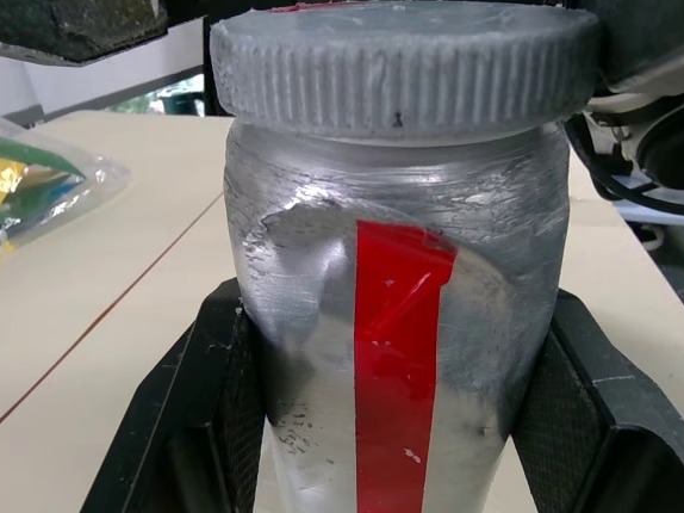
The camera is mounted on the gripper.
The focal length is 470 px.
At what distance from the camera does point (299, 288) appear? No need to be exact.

0.06 m

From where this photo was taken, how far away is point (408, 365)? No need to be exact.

0.06 m

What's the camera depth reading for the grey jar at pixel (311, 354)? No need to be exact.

0.07 m

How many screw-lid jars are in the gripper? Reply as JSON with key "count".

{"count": 1}

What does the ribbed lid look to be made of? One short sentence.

It looks like plastic with a grey or silver finish.

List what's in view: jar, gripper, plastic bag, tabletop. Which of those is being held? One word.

Jar

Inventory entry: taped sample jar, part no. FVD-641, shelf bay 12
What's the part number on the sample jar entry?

The part number is FVD-641.

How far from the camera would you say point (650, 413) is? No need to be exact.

0.06 m

